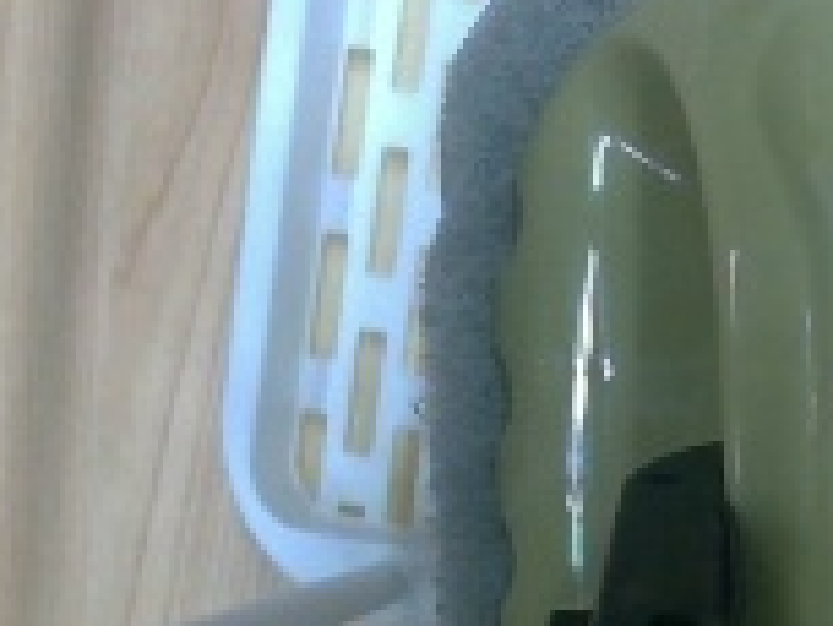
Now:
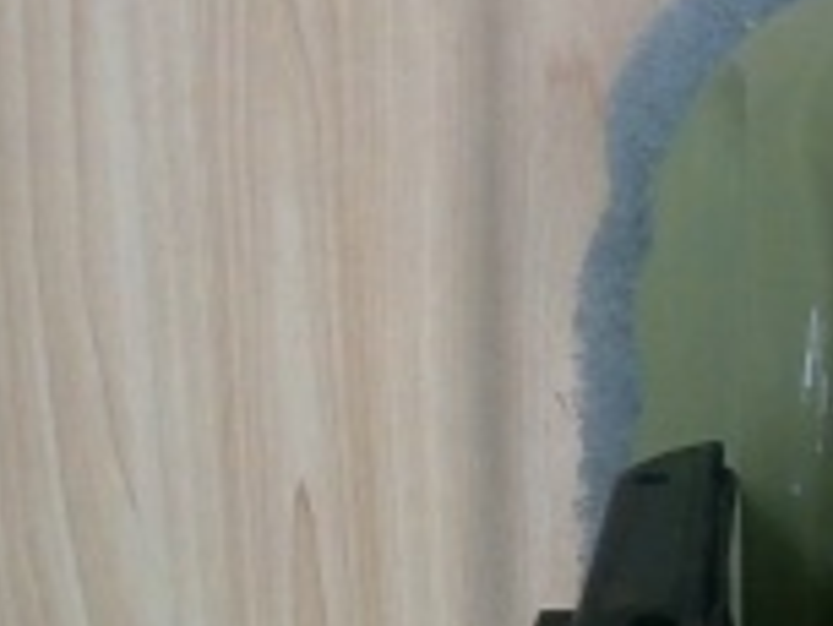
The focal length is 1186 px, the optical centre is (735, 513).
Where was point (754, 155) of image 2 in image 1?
moved
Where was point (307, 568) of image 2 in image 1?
out of view
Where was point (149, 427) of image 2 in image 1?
out of view
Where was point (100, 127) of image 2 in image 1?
out of view
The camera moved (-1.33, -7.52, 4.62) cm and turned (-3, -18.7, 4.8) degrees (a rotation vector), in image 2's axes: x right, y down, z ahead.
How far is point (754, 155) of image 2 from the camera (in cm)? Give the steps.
Same point in image 1: it moved, so can't triangulate
Depth by eye: about 9.5 cm
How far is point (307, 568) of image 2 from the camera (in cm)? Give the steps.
Same point in image 1: out of view, so can't triangulate
Depth by eye: about 22.3 cm
